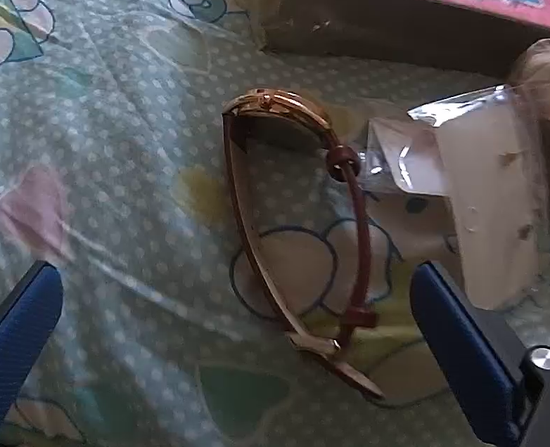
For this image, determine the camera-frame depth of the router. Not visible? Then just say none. none
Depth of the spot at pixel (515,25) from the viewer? 15.0 cm
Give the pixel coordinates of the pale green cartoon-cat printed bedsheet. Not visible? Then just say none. (23,95)
